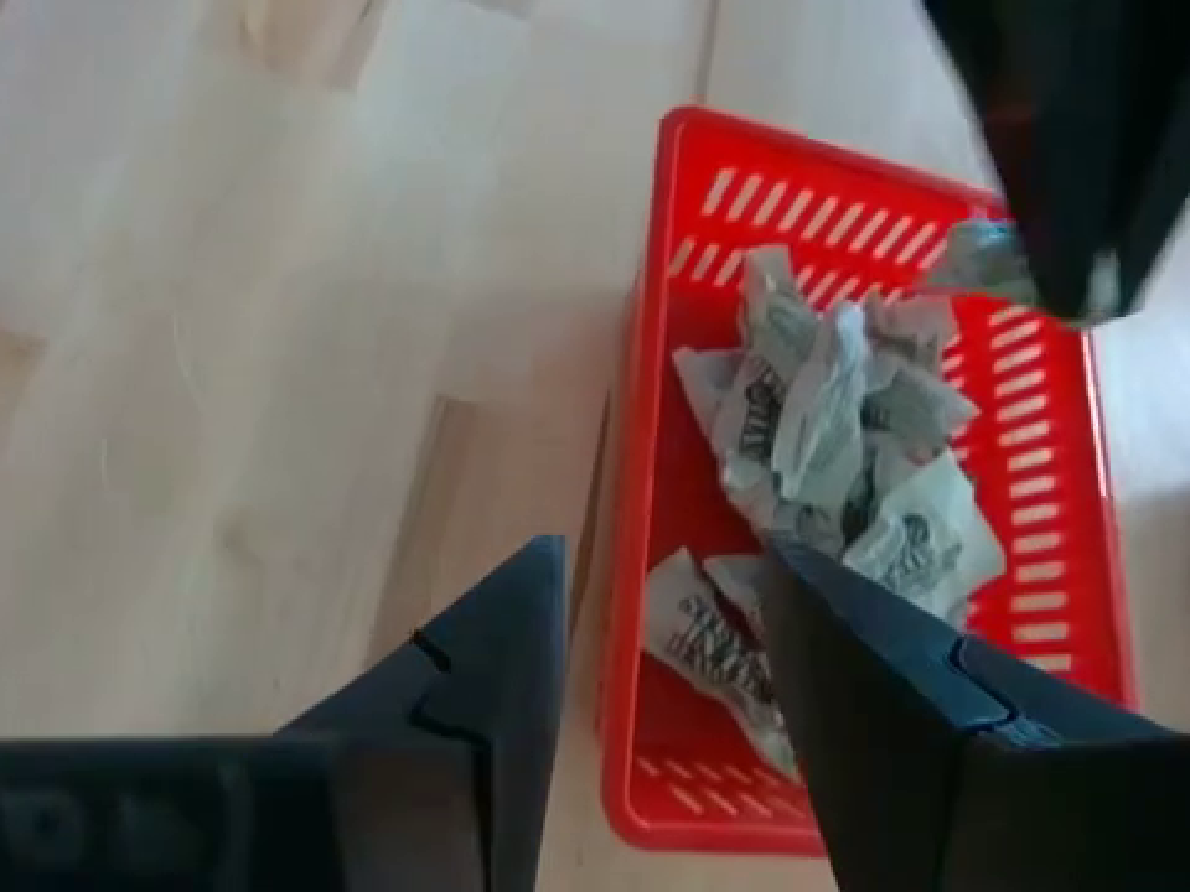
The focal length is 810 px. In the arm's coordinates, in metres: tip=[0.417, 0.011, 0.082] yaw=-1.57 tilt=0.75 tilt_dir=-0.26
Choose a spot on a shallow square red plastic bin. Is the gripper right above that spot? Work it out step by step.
Shallow square red plastic bin: at (754, 187)
Spot straight below the gripper: (618, 615)
Offset right in the image ~ 0.037 m
Offset up in the image ~ 0.106 m
Image right, in the arm's axes = (cos(yaw), sin(yaw)) = (cos(-1.57), sin(-1.57)) = (0.001, -1.000)
Image up, in the arm's axes = (-sin(yaw), cos(yaw)) = (1.000, 0.001)
Move = offset right * image right + offset up * image up = 0.037 * (0.001, -1.000) + 0.106 * (1.000, 0.001) = (0.106, -0.037) m
New position = tip + move = (0.417, 0.011) + (0.106, -0.037) = (0.523, -0.026) m
Length of the move = sqrt(0.106**2 + (-0.037)**2) = 0.112 m
Lined up (within 0.02 m)? 0.112 >= 0.02, so no
